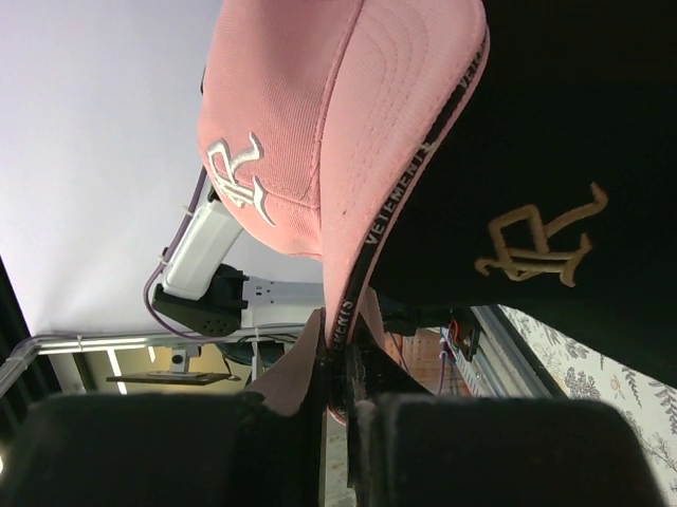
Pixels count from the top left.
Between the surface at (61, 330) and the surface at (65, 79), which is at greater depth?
surface at (61, 330)
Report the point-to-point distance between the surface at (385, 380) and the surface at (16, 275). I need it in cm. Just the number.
114.7
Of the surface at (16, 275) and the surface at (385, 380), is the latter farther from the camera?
No.
